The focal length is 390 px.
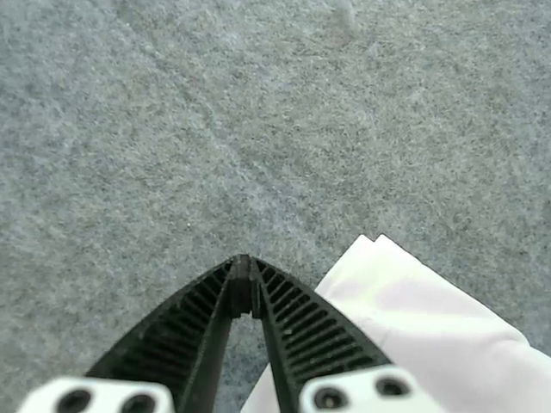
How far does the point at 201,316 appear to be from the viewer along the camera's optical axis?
101mm

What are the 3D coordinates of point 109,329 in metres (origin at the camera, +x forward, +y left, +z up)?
(0.144, 0.057, -0.046)

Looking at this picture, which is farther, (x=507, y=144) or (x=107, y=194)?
(x=507, y=144)

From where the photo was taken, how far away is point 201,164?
0.16 metres

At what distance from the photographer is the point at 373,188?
0.549ft

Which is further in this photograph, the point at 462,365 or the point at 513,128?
the point at 513,128

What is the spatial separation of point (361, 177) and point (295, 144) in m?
0.03

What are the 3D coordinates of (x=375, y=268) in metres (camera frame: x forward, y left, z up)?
(0.159, -0.044, -0.027)

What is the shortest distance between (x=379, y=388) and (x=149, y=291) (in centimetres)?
9.9

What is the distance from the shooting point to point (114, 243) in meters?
0.15

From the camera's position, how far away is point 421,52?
186 mm

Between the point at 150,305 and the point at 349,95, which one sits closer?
the point at 150,305

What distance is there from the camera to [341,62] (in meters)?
0.18

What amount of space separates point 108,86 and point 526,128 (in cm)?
18.8

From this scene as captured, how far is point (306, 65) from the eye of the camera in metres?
0.18

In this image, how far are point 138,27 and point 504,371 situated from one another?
8.18 inches

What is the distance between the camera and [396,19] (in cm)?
18.8

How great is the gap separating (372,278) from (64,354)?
11.9 centimetres

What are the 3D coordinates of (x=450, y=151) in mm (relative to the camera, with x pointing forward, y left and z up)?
(175, -82, 23)

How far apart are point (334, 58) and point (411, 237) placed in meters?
0.09

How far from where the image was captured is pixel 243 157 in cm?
16.4
